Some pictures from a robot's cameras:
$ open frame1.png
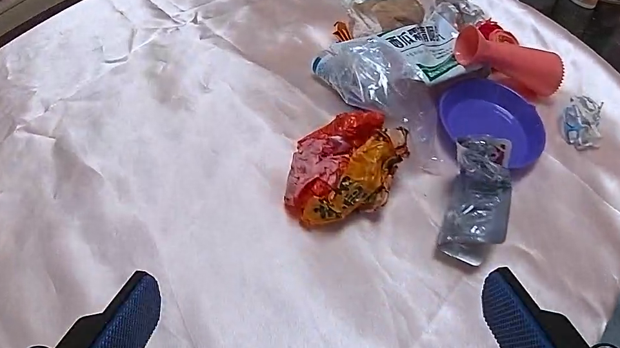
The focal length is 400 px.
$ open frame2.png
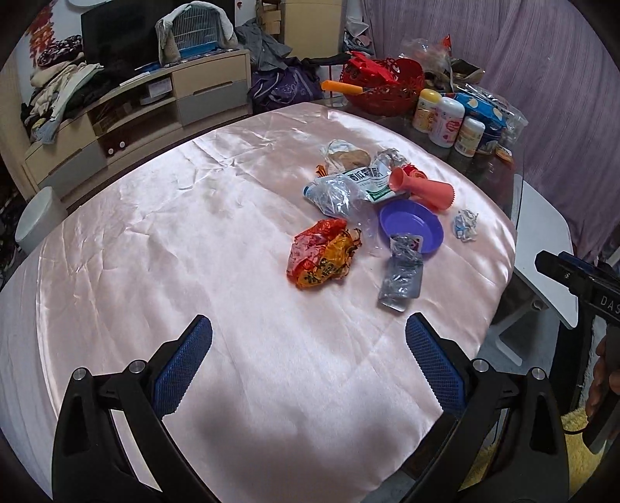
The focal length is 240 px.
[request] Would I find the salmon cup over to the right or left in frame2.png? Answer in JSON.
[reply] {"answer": "right"}
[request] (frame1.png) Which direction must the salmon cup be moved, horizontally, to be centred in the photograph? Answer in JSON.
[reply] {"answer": "left"}
